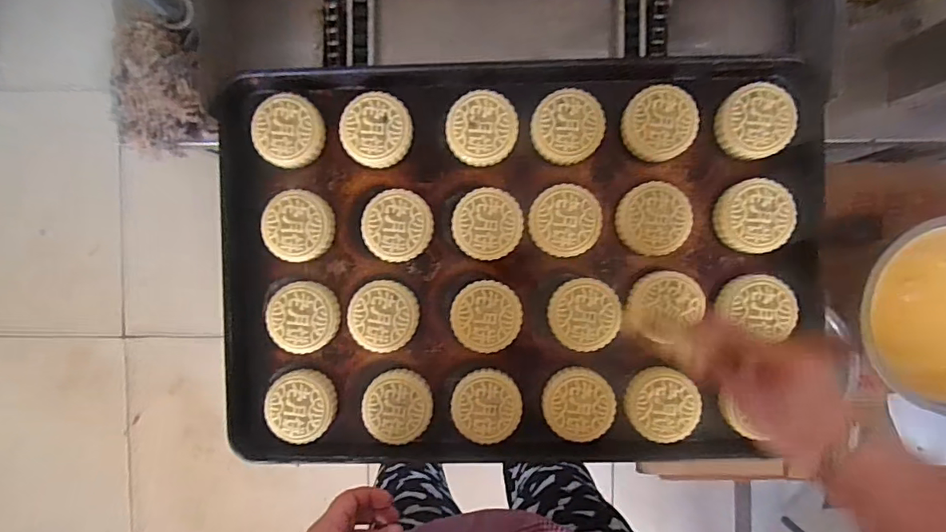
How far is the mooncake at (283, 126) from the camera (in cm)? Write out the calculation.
Edge pixels: (250, 131), (326, 131)
True span ≈ 7.8 cm
Span in the image = 326 - 250 = 76 px
Focal length ≈ 500 px
Depth = focal length · true span / span in the image = 500 · 7.8 / 76 = 51.3 cm
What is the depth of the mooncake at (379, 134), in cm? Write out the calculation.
Edge pixels: (376, 91), (376, 169)
True span ≈ 7.9 cm
Span in the image = 169 - 91 = 78 px
Depth = focal length · true span / span in the image = 500 · 7.9 / 78 = 50.6 cm
